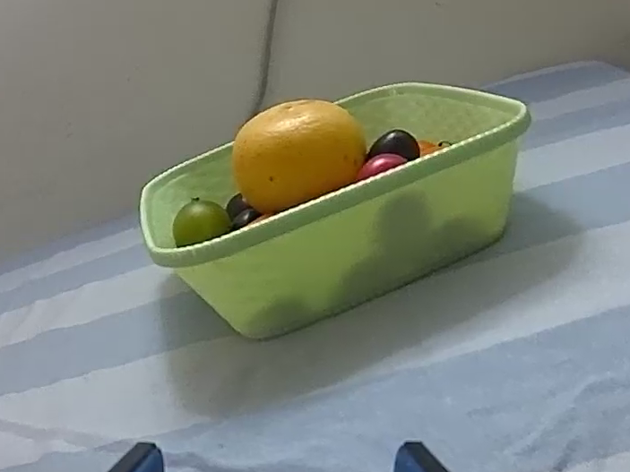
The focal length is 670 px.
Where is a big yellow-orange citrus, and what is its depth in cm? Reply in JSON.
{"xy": [297, 155], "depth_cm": 29.1}
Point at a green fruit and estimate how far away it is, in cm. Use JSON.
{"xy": [199, 219], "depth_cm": 31.5}
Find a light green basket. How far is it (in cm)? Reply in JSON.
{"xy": [380, 253], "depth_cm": 26.3}
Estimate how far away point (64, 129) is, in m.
0.576
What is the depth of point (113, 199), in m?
0.606
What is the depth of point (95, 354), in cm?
32.8
